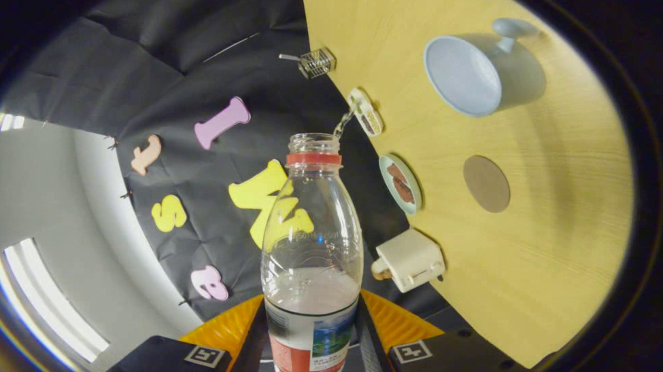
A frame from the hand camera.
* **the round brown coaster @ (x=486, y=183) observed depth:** 28 cm.
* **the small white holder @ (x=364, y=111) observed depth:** 57 cm.
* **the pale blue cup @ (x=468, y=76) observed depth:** 11 cm.
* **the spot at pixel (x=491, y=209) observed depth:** 28 cm.
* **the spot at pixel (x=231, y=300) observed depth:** 102 cm.
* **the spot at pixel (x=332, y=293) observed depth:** 9 cm.
